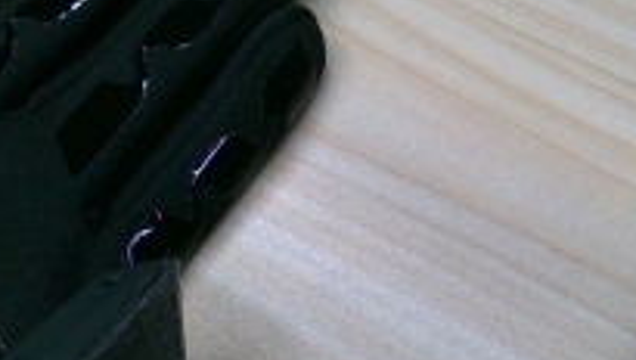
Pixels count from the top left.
**Question:** Tell me: pixel (355, 342) or pixel (271, 156), which is nearer the camera?
A. pixel (355, 342)
B. pixel (271, 156)
**Answer:** A. pixel (355, 342)

**Question:** Between pixel (293, 63) and pixel (122, 203), how far is it?
A. 11 mm
B. 17 mm
C. 26 mm
D. 41 mm
**Answer:** D. 41 mm

**Question:** Report the depth value at pixel (54, 7).
A. 142 mm
B. 307 mm
**Answer:** A. 142 mm

**Question:** Work out how far pixel (293, 63) is from the camera's viewpoint.
A. 210 mm
B. 133 mm
C. 331 mm
D. 85 mm
**Answer:** B. 133 mm

**Question:** In this image, is pixel (330, 97) over 80 mm away from the camera?
A. Yes
B. No
**Answer:** A. Yes

